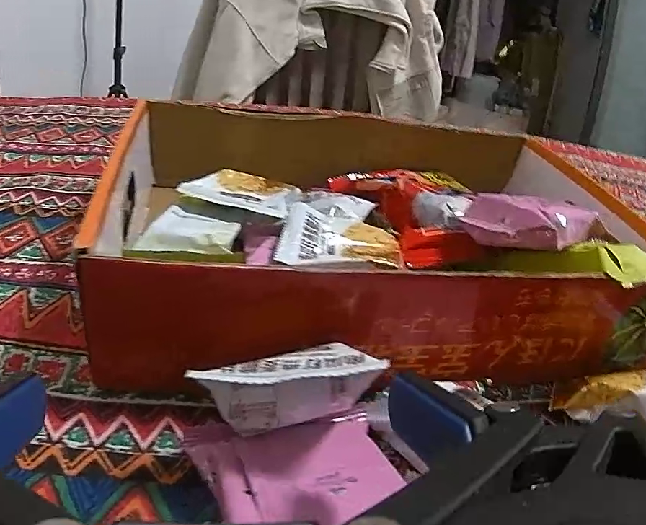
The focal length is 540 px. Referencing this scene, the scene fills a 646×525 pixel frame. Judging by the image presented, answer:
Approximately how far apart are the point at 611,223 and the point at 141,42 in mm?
1656

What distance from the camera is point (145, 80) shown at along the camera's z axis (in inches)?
66.26

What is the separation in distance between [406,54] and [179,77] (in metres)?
0.512

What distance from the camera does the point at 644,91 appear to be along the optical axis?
226.3cm

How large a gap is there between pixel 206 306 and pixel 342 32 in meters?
1.066

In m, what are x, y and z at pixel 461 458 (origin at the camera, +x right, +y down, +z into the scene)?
(0.024, 0.032, 0.084)

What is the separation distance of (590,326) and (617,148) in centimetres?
263.9

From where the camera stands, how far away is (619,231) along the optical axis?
1.075 ft

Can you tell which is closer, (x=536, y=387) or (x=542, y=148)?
(x=536, y=387)

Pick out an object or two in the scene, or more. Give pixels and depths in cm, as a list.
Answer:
- pink packet (295, 474): 17.3 cm

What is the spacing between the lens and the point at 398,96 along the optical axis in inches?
46.07

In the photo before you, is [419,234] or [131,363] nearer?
[131,363]

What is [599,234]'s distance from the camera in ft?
0.927

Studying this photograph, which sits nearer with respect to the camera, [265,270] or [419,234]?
[265,270]

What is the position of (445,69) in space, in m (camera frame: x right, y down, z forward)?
(0.807, -1.185, 3.182)

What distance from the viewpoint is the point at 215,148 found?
1.289ft

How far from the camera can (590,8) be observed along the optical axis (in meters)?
3.096

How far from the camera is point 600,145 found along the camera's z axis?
2.383 metres
